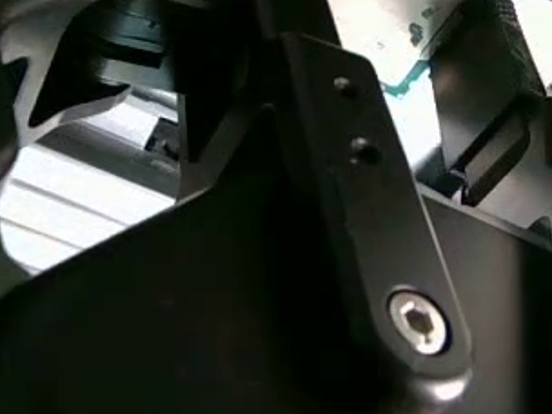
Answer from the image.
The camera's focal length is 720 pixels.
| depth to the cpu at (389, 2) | 5.7 in |
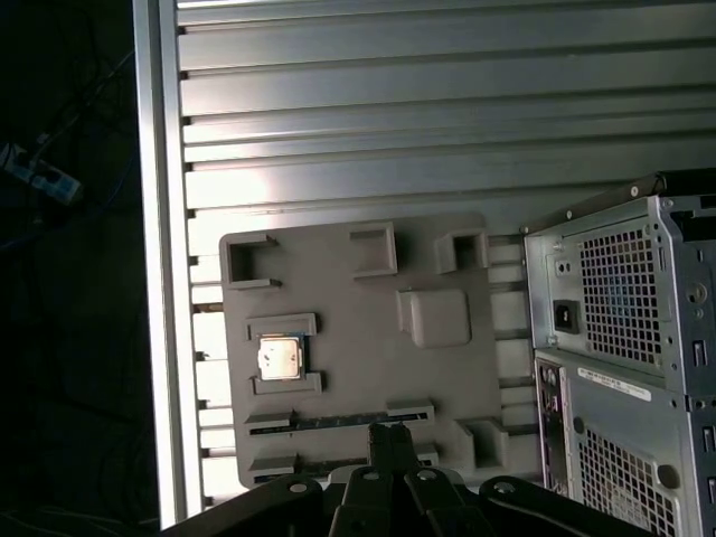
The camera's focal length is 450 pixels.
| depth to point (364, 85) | 14.8 in |
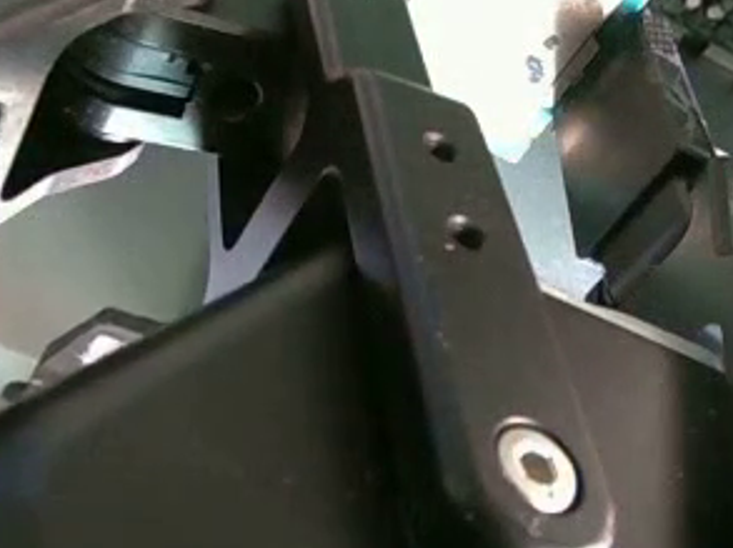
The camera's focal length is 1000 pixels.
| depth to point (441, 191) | 3.4 in |
